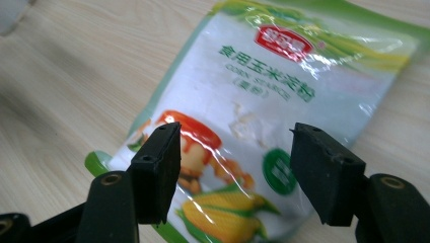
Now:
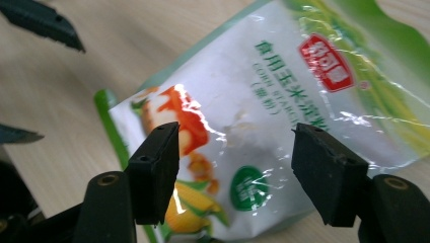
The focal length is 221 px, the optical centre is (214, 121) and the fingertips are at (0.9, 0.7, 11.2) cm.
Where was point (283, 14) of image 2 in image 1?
[229, 21]
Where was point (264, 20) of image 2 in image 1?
[215, 31]
